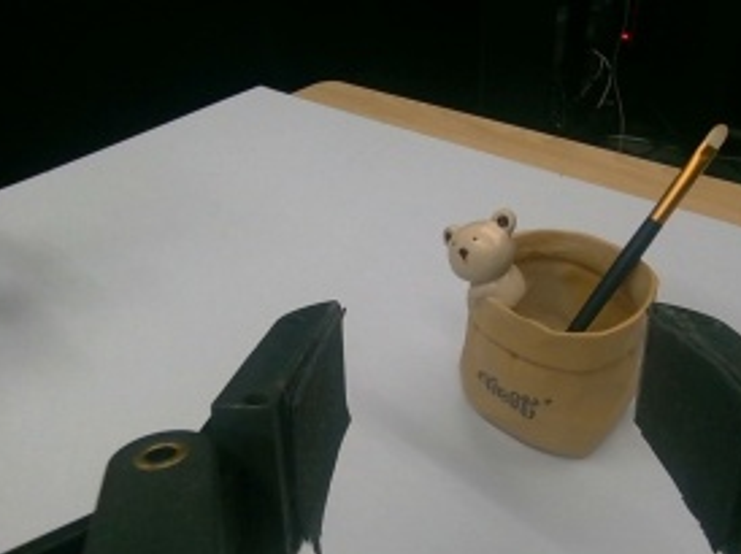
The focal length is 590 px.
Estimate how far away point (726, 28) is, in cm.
148.6
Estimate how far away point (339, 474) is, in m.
0.27
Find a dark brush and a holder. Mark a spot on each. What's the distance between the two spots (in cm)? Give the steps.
Dark brush: at (642, 233), depth ≈ 24.3 cm
Holder: at (555, 358), depth ≈ 22.8 cm
Gap across the image ≈ 6.4 cm
Depth gap = 24.3 - 22.8 = 1.5 cm
Straight-line distance = √(gap across the image² + depth gap²) = √(6.4² + 1.5²) = 6.6 cm
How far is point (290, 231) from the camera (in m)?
0.44
